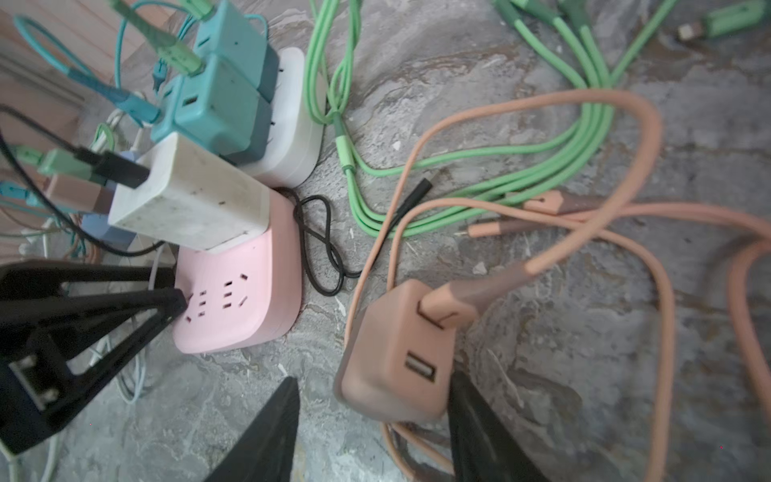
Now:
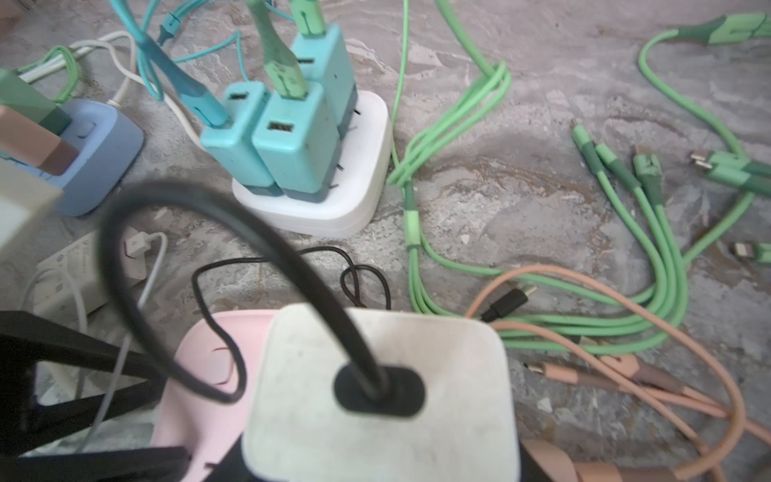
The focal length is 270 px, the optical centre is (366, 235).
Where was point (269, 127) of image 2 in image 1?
[183, 104]
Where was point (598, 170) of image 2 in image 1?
[514, 20]
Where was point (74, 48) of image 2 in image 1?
[110, 121]
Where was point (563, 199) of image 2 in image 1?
[485, 67]
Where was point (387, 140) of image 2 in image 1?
[310, 84]
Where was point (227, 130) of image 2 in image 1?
[162, 121]
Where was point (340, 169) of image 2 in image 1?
[273, 125]
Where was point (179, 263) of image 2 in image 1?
hidden
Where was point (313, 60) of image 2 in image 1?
[210, 37]
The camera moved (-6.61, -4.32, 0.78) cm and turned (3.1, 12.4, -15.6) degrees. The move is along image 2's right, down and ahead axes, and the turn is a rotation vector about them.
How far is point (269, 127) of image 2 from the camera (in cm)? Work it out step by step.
Same point in image 1: (183, 104)
Lens distortion: small, but non-square pixels can throw off triangulation
Depth ≈ 12.4 cm
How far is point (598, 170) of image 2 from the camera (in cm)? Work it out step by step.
Same point in image 1: (514, 20)
Lens distortion: small, but non-square pixels can throw off triangulation
Depth ≈ 16.0 cm
